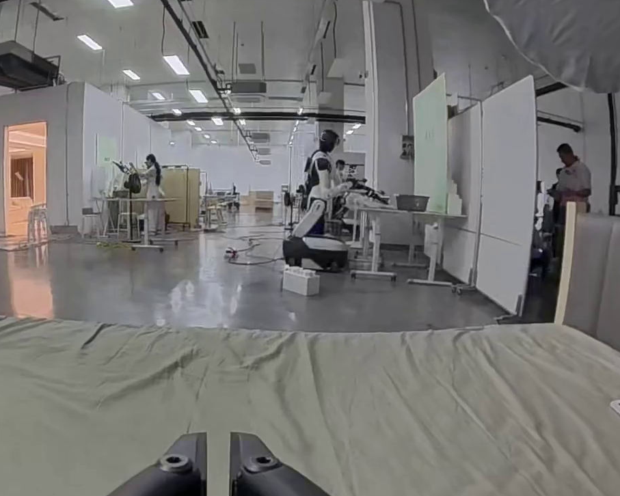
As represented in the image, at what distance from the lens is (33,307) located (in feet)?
8.03

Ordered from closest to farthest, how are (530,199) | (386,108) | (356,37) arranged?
(530,199), (386,108), (356,37)

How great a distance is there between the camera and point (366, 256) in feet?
15.90

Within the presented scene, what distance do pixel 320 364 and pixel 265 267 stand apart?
3600 millimetres

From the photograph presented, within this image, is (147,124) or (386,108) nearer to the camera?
(386,108)

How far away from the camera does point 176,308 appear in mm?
2780

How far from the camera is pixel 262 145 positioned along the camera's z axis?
7.12 metres

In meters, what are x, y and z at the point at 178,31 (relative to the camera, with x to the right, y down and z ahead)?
(-2.209, -4.056, 6.216)

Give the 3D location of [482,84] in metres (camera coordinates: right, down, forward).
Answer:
(3.252, -2.913, 6.387)

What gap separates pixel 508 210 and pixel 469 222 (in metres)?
0.80

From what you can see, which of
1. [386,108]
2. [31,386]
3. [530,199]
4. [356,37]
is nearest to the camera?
[31,386]

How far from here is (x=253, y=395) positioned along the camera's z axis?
0.64 metres

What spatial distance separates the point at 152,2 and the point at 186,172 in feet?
10.29

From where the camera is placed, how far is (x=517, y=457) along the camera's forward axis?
0.49 metres

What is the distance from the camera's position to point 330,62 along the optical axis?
700.8 cm

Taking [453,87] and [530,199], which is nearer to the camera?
[530,199]

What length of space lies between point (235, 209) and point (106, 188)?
2.48m

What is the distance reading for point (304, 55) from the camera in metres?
7.45

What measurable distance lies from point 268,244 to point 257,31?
4377mm

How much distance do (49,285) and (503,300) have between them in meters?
4.04

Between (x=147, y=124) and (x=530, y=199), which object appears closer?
(x=530, y=199)

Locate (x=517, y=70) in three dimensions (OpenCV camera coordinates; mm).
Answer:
(4174, -3360, 6532)

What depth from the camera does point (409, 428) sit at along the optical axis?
0.57 metres
